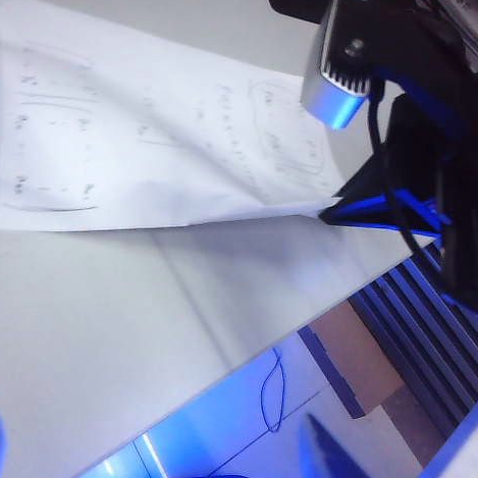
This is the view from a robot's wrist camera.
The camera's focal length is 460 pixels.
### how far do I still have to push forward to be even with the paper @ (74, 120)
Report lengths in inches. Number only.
9.1

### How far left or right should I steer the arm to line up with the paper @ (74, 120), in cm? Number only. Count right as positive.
-6.9

